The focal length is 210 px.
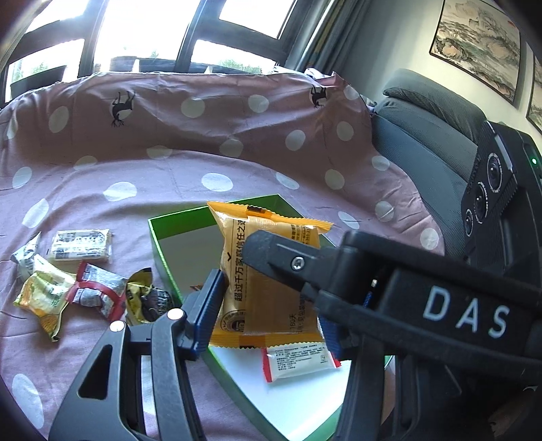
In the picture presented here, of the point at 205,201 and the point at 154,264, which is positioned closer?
the point at 154,264

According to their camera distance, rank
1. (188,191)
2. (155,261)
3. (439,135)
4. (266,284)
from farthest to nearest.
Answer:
1. (439,135)
2. (188,191)
3. (155,261)
4. (266,284)

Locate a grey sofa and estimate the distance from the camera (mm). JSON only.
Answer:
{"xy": [423, 136], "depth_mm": 638}

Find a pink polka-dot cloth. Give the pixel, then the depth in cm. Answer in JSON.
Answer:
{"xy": [203, 163], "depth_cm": 46.4}

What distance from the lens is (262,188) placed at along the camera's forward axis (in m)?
0.471

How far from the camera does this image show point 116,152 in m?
0.386

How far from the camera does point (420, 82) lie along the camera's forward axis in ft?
2.051

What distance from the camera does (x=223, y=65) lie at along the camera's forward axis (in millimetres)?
1039

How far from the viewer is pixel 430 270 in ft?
0.110

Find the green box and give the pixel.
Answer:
[159, 244]

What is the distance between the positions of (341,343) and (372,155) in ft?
2.473

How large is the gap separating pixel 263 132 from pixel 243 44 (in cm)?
94.0

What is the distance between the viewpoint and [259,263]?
9.0 cm

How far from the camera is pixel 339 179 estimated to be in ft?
2.115

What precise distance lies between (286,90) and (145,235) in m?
0.583

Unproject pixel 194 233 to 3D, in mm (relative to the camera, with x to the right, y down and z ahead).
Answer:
(-102, 15, 263)

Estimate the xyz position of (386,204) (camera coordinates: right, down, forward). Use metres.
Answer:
(0.379, -0.058, 0.610)

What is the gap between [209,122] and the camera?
504 mm

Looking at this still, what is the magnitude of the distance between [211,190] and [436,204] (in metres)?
0.676

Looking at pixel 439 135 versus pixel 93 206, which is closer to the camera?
pixel 93 206
